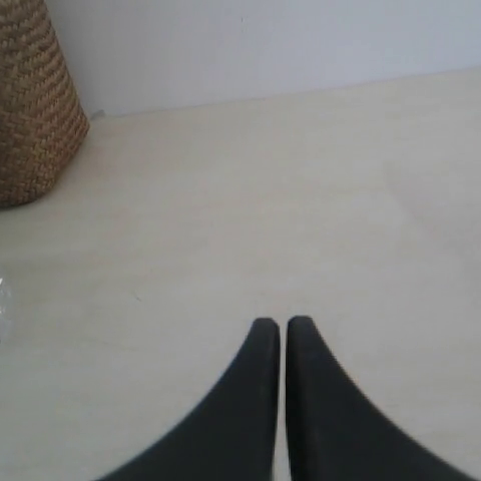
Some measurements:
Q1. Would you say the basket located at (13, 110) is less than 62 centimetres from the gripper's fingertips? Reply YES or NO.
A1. YES.

